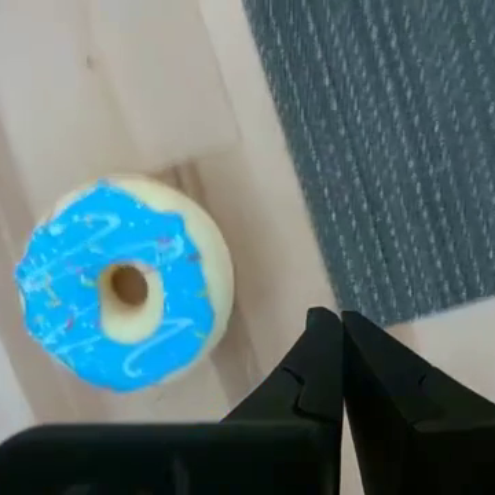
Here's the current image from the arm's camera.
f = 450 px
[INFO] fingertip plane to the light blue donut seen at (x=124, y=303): 0.06 m
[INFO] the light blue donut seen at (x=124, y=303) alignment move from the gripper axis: left: 0.08 m and down: 0.03 m
